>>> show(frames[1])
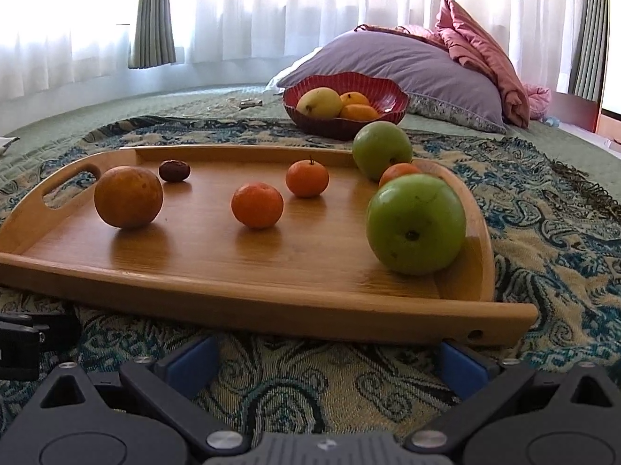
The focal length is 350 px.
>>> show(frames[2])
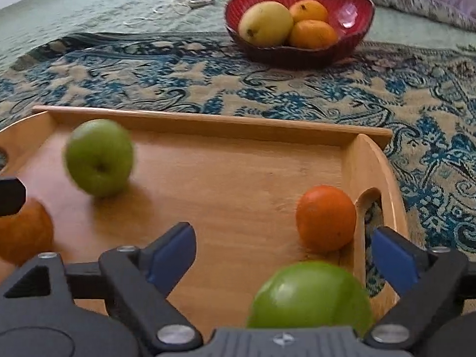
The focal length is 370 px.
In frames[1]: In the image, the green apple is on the right.
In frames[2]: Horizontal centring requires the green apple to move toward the right.
